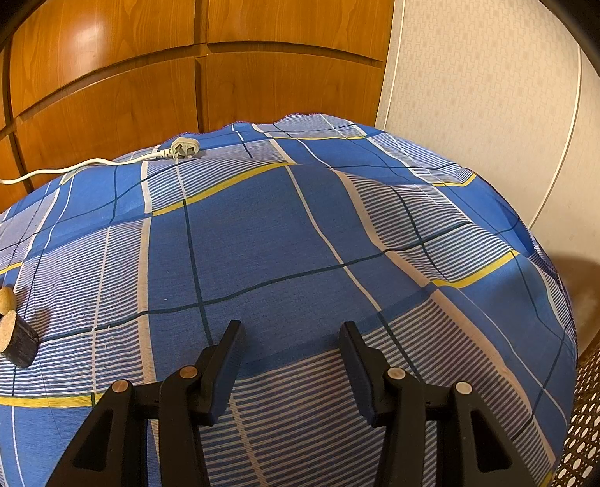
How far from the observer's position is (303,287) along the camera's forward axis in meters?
0.14

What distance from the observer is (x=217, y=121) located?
370 millimetres

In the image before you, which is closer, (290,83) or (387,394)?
(387,394)

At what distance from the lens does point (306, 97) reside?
1.351ft

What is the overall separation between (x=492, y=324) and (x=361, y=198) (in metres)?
0.14

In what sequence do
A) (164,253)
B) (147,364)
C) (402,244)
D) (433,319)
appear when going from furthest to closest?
(402,244), (164,253), (433,319), (147,364)

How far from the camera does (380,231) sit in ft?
0.62

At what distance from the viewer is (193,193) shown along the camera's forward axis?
200 mm

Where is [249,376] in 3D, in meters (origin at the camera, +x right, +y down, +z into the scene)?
(-0.024, 0.063, 0.100)

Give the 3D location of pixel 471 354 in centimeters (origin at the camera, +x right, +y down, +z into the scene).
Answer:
(9.6, 5.9, 9.7)

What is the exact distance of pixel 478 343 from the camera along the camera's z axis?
3.86 inches

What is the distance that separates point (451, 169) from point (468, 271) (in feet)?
0.86

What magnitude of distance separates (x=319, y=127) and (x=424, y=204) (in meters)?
0.29

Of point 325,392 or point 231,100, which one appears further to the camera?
point 231,100

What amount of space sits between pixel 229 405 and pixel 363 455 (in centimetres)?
6.7

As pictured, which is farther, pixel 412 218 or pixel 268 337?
pixel 412 218

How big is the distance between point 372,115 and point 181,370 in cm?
60.6

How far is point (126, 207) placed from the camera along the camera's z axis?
0.631 feet

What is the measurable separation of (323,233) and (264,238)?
4.5cm

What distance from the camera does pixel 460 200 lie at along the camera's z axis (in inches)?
10.94

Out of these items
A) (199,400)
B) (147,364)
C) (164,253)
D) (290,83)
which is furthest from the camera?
(290,83)

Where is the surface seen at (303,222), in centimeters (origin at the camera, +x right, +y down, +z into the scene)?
(0.3, -1.7, 18.9)

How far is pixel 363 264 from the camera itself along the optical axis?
163mm
